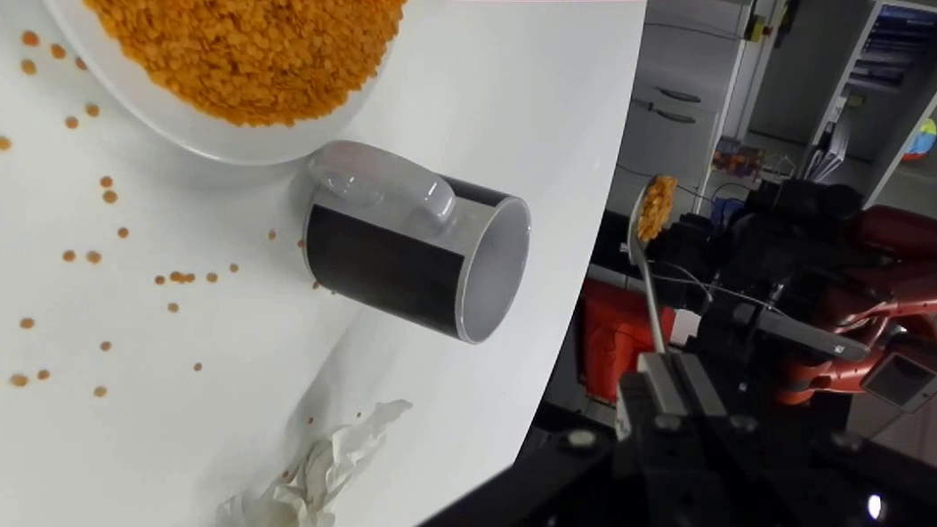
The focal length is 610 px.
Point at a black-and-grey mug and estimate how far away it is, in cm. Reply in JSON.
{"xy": [384, 265], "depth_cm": 31.8}
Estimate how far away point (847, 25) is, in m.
2.300
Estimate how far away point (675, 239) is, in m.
2.053
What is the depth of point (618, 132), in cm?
91.9
